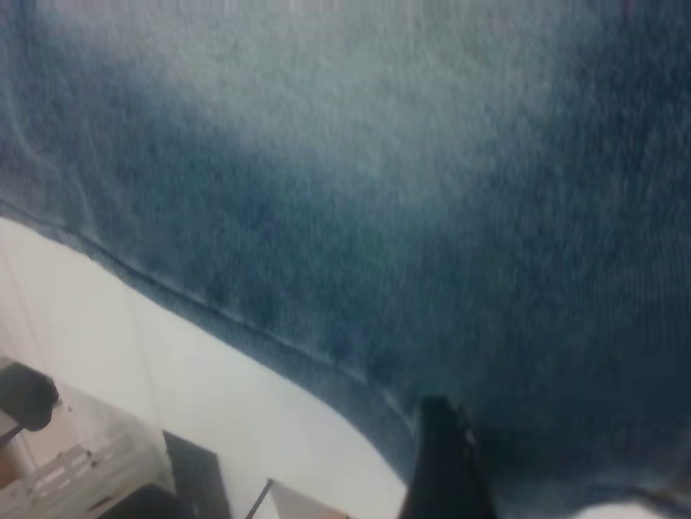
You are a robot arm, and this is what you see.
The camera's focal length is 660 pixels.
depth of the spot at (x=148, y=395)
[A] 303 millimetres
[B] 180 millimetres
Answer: A
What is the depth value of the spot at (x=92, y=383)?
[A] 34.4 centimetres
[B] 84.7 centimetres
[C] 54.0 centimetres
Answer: A
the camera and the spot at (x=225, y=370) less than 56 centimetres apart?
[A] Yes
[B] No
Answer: A
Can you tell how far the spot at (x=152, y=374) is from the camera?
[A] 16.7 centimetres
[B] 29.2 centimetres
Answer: B
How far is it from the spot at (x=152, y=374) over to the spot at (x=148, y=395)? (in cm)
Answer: 1.7 centimetres
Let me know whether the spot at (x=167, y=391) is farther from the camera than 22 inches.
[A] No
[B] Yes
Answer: A
